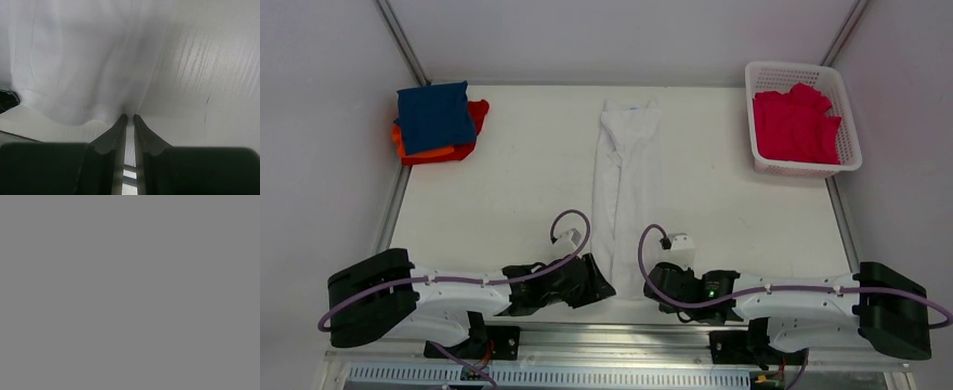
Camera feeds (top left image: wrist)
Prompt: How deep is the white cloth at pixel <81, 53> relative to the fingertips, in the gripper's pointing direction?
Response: Around 0.046 m to go.

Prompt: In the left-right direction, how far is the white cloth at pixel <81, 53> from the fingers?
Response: From here, 0.046 m to the left.

